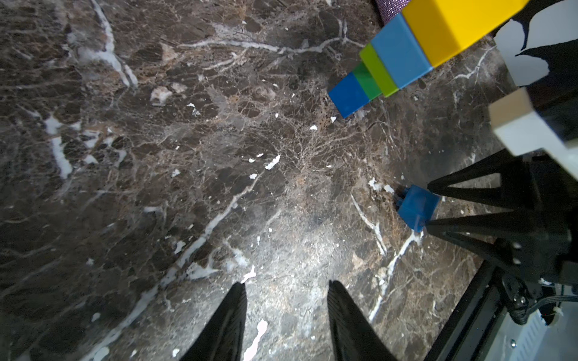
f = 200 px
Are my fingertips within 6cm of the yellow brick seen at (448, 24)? Nope
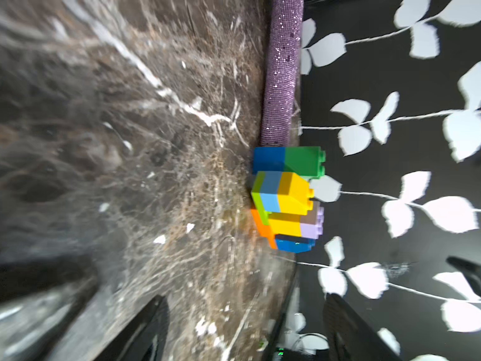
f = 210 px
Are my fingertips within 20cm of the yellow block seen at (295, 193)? Yep
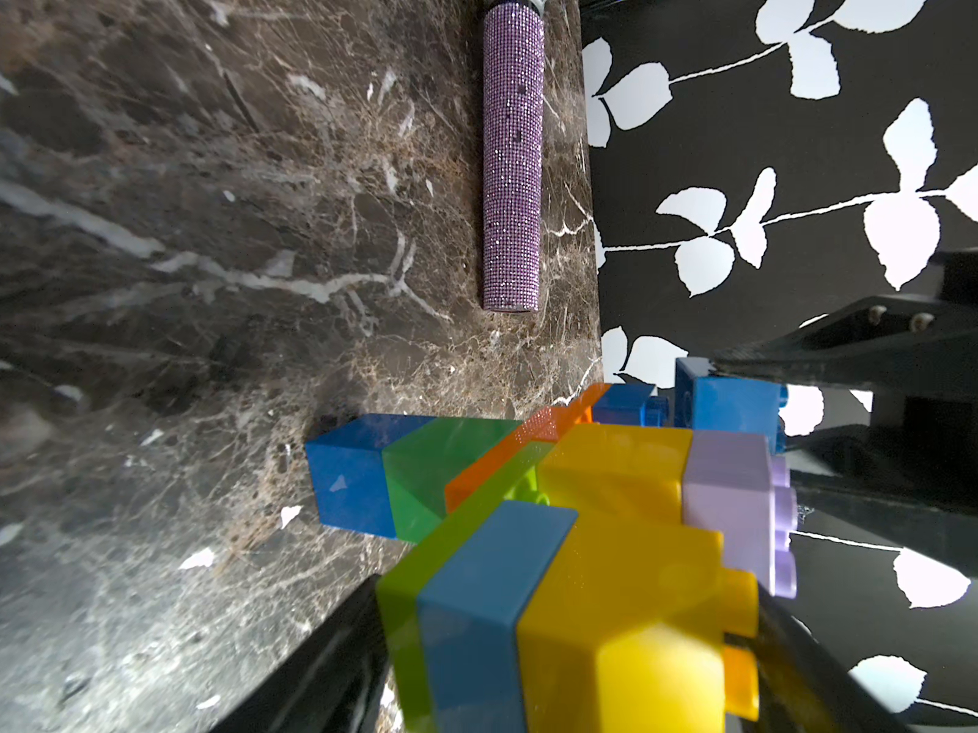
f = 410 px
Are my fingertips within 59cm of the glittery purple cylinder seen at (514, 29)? Yep
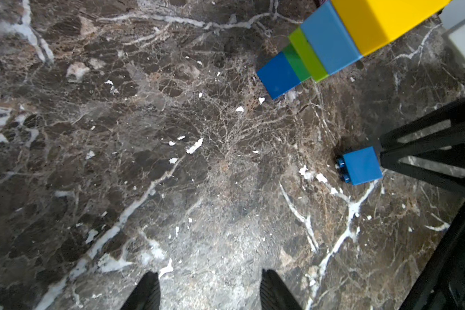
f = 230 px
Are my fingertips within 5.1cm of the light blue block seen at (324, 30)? Nope
